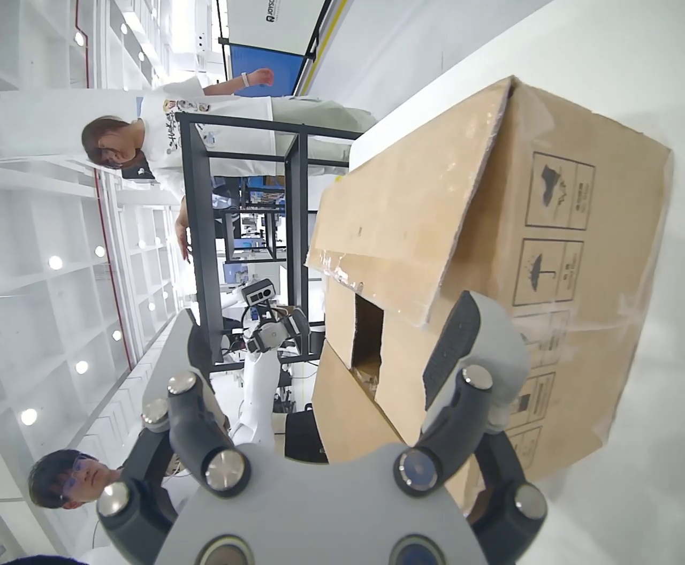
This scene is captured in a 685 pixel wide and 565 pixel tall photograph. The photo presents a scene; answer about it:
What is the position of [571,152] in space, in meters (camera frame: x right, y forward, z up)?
(0.117, 0.120, 0.066)

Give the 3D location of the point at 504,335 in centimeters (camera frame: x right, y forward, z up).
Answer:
(5.2, 8.0, -1.7)

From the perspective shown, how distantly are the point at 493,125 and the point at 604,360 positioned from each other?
17.4 cm

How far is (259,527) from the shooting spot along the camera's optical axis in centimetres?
4.7

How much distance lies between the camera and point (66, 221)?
3618mm

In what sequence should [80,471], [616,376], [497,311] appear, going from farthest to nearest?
[80,471] → [616,376] → [497,311]

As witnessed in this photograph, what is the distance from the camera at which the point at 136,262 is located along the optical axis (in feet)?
15.475

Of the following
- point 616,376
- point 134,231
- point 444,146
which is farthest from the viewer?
point 134,231

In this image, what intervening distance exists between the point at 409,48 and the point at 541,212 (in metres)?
1.618

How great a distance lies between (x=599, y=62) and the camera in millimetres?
169

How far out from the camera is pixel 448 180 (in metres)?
0.126

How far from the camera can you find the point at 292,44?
7.283 ft

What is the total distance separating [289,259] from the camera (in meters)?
1.125

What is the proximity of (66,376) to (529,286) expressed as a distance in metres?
5.314

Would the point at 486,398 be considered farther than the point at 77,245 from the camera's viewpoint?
No

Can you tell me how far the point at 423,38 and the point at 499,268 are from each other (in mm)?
1561

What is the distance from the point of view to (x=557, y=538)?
0.772ft

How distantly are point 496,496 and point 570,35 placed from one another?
32.5 cm

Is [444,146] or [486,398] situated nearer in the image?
[486,398]

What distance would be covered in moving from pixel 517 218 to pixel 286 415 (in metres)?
1.093

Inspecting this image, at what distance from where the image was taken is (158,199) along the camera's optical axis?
14.093 ft

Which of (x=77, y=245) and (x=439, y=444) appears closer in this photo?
(x=439, y=444)

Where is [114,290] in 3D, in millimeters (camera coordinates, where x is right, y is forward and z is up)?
(-3970, 4418, -124)
